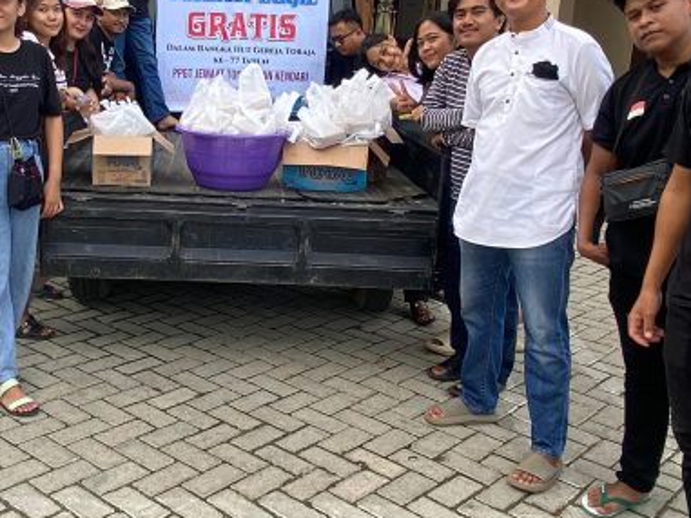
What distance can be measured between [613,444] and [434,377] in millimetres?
881

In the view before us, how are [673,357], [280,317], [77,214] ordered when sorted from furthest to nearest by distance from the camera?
[280,317] → [77,214] → [673,357]

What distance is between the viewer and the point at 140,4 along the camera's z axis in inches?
239

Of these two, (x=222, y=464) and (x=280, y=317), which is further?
(x=280, y=317)

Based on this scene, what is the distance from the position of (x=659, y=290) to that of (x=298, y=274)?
5.59 feet

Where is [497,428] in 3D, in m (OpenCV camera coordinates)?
(0.65, 0.73, 4.12)

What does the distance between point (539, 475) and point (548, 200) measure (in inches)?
40.5

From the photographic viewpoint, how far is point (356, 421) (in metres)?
4.04

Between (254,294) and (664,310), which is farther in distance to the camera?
(254,294)

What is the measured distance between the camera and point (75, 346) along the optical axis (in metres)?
4.58

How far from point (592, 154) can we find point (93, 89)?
2.76 m

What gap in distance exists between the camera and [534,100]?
3422 millimetres

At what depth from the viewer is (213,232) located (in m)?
4.14

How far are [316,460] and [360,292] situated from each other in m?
1.86

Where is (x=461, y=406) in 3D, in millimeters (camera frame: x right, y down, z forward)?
(495, 637, 4122)

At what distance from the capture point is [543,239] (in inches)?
136

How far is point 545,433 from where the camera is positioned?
3619 millimetres

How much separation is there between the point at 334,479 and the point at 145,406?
3.12 ft

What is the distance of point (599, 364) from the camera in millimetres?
5025

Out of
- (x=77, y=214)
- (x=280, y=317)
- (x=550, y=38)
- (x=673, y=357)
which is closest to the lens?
(x=673, y=357)

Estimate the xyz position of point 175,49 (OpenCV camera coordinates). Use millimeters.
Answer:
(-1040, -1279, 5587)

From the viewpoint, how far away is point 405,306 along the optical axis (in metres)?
5.67
